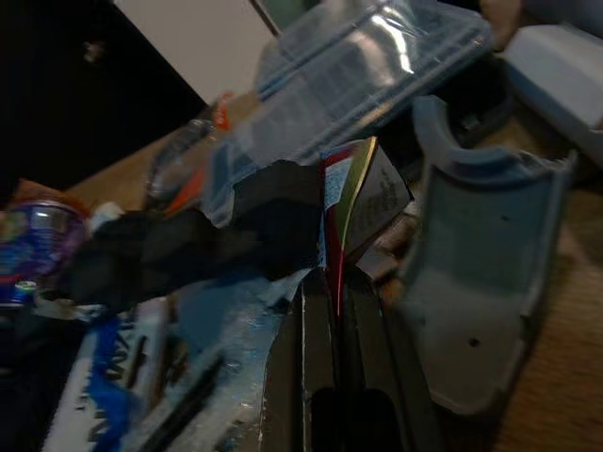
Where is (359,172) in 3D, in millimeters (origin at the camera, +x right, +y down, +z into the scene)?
(17, -14, 113)

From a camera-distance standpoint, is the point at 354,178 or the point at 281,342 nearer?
the point at 281,342

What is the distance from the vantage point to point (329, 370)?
67 mm

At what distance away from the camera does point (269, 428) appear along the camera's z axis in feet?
0.203

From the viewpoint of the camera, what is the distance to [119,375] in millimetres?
205

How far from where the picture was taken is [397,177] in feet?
0.401

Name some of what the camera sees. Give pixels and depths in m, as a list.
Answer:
- wrapper (350,201): 0.109 m

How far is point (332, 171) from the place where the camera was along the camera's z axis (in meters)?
0.123

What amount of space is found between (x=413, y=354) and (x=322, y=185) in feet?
0.234

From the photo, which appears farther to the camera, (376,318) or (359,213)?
(359,213)

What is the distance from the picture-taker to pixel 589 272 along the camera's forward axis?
157mm

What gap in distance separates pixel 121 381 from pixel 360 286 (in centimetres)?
17.3

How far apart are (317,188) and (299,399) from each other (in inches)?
3.19

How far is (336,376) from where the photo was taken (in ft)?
0.222

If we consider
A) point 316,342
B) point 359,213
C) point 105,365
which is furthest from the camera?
point 105,365

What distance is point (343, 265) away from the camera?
0.322 ft

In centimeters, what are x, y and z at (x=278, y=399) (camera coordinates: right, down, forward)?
(-0.4, 3.1, 6.5)

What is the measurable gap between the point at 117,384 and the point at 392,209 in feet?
0.582
